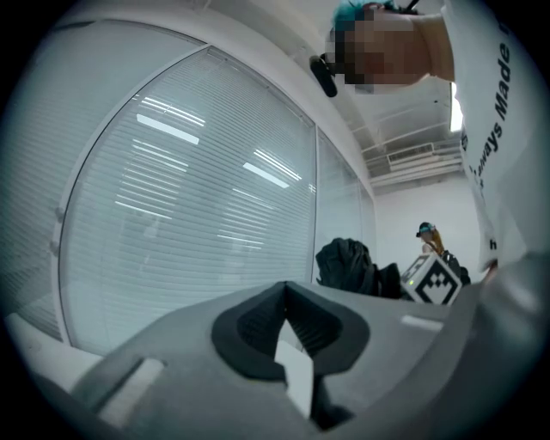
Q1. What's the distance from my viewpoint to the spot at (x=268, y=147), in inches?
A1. 32.4 inches

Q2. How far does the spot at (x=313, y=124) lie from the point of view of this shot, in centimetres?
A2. 129.4 centimetres

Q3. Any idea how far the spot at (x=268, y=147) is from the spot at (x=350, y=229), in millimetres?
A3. 1374 millimetres

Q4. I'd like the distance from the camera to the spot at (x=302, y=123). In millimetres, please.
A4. 1171 millimetres

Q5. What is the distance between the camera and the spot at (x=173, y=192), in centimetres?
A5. 45.7 centimetres

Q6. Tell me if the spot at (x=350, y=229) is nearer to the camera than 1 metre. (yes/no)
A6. No

